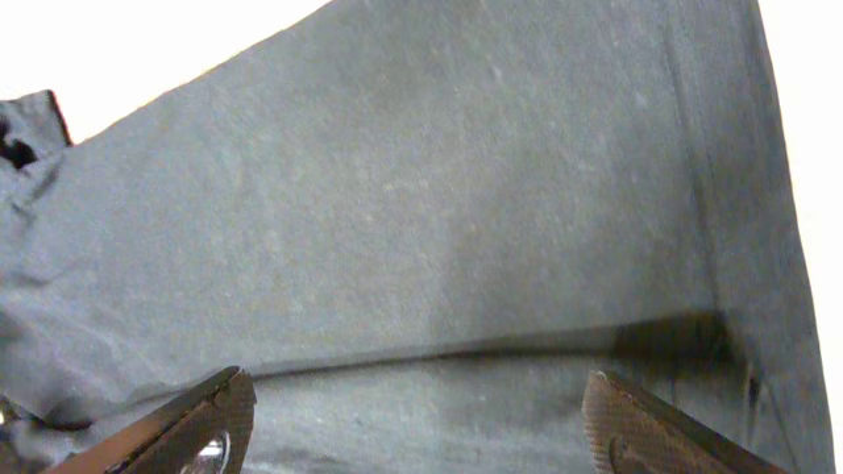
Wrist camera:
How far does the fabric near x=472, y=177 sit to either side of the jaws? 0.8 inches right
Report the fabric near x=472, y=177's offset above or below the gripper's aim line in the gripper frame. 0.9 inches up
Would moving the gripper 2.5 inches in its pointing direction leave it still before the fabric near x=472, y=177? yes
